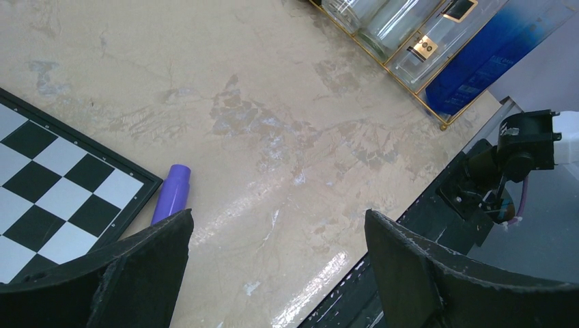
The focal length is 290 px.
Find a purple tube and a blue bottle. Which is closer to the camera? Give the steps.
Purple tube: at (171, 203), depth ≈ 32.8 cm
Blue bottle: at (527, 20), depth ≈ 47.1 cm
Compare the depths: 32.8 < 47.1
Closer to the camera: purple tube
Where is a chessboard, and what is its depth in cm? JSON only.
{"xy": [77, 191], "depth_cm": 31.0}
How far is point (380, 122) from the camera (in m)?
0.53
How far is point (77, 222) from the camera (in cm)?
29.8
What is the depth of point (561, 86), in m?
0.62
